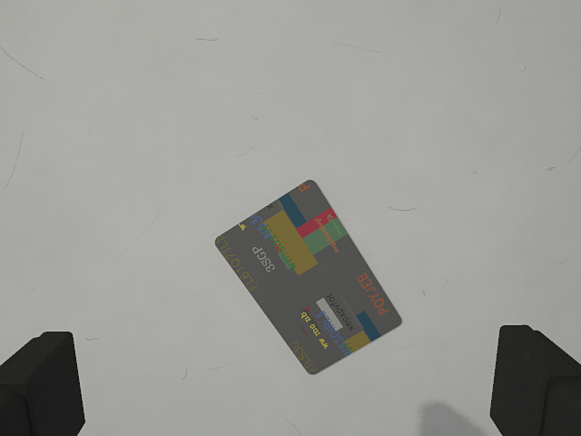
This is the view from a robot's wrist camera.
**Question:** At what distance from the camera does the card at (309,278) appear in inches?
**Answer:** 8.6

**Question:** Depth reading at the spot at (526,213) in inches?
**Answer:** 8.5

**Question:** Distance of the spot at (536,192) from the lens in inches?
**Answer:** 8.4

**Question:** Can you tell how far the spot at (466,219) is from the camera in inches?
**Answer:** 8.5

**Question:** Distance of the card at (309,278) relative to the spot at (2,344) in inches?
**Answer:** 5.9

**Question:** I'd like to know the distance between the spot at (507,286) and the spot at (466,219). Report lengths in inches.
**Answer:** 1.7

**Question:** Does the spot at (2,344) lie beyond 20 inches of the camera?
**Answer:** No.

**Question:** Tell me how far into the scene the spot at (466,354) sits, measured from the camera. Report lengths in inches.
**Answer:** 9.2

